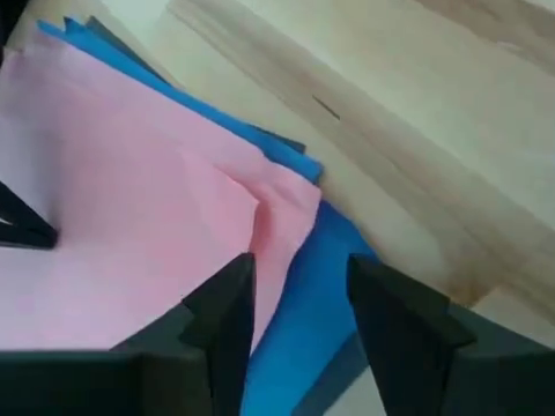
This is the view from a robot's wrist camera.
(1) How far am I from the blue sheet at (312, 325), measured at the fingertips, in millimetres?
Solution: 21 mm
